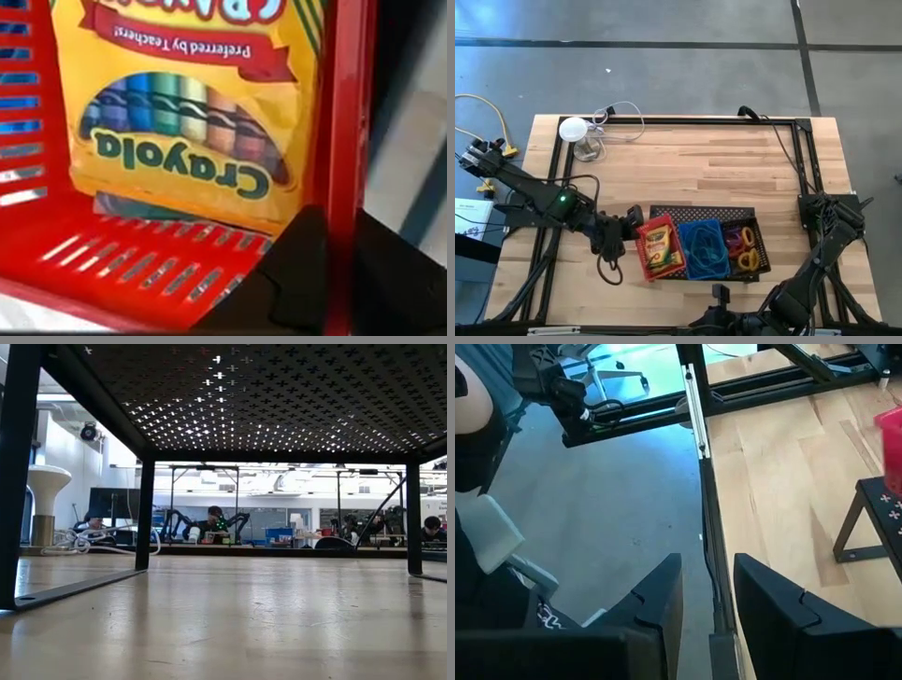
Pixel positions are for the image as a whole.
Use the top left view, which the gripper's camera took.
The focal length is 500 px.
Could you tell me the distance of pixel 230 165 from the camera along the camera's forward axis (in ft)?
0.453

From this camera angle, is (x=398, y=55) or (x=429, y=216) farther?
(x=429, y=216)

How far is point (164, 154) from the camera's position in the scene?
0.148 m

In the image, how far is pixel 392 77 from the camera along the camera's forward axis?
0.145 m

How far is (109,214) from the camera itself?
0.173m

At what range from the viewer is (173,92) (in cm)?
14.0

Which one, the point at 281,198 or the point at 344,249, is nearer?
the point at 344,249

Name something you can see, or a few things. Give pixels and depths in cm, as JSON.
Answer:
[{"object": "crayon box", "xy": [191, 40], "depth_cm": 13.3}]

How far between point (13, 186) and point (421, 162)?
0.690 ft

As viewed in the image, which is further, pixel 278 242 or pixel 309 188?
pixel 309 188

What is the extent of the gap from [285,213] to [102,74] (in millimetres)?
68

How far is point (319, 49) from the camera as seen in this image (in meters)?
0.119

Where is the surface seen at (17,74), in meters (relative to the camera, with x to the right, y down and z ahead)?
(-0.065, -0.030, 0.166)

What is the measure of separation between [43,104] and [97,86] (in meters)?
0.028

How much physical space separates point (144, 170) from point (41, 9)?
65mm

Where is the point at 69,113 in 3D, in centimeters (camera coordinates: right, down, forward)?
(-4.7, -1.7, 16.2)

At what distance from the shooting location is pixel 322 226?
3.66 inches

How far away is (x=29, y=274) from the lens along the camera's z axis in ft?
0.508
